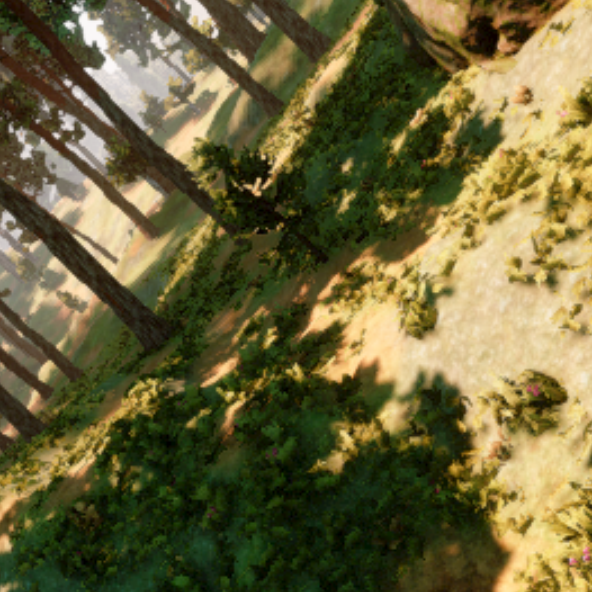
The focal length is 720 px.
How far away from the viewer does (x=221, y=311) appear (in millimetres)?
19430

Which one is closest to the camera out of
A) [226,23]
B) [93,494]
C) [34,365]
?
[93,494]

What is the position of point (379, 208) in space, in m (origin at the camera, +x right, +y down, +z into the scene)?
(1.44, -1.68, 14.30)

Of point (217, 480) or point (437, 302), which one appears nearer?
point (437, 302)

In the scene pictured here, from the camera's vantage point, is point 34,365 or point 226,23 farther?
point 34,365

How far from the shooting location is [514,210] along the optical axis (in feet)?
29.9

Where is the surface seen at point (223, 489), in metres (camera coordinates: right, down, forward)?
(-1.15, 2.88, 10.73)

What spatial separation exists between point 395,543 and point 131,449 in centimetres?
658

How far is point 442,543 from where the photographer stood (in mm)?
8591

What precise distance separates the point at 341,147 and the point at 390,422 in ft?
28.0

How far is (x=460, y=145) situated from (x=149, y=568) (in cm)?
902

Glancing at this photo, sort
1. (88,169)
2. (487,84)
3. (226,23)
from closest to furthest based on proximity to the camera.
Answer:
(487,84) → (88,169) → (226,23)

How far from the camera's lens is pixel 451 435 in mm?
9222

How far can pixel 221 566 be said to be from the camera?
33.8 ft

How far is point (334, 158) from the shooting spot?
671 inches

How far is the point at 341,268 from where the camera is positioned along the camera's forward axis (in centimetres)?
1440

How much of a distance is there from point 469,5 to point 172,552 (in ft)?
32.9

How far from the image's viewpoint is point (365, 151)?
16204mm

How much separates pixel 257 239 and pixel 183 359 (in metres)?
5.45

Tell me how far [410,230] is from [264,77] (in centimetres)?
3239

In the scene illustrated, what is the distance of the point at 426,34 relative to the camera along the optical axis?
13.9 meters

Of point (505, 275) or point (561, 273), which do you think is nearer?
point (561, 273)

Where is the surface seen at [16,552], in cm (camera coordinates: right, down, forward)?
(-567, 521, 1379)
